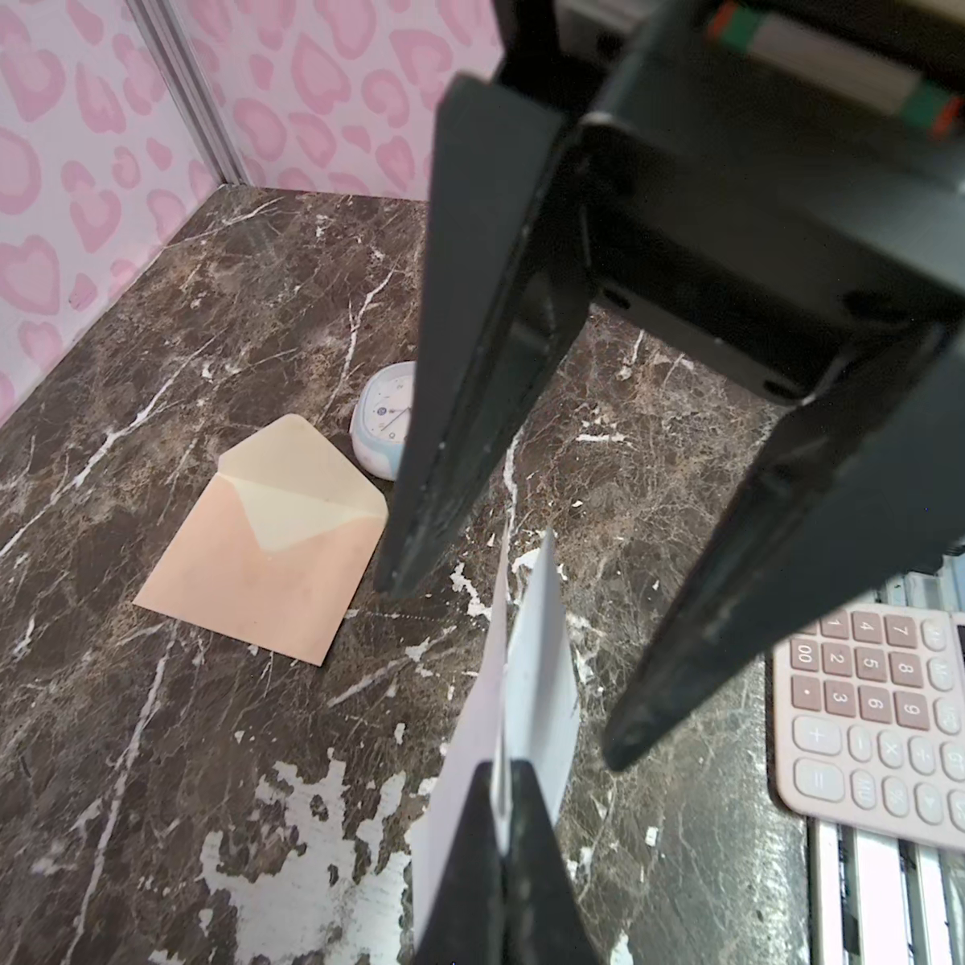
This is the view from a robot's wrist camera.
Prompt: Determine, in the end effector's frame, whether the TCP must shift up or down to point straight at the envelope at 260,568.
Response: To aim directly at the envelope at 260,568, the end effector must shift, in its own frame, down.

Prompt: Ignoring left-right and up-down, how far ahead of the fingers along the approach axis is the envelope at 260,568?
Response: The envelope at 260,568 is 27.6 cm ahead.

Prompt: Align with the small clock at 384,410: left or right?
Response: Left!

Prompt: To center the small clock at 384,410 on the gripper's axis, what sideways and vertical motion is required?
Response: In the tool frame, pointing the fingers straight at the small clock at 384,410 calls for a shift of 8.9 cm to the left and 6.1 cm down.

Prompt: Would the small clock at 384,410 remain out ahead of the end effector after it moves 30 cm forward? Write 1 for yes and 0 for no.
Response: 1

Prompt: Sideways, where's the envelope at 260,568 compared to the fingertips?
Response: Roughly 17.5 cm to the left for the envelope at 260,568.

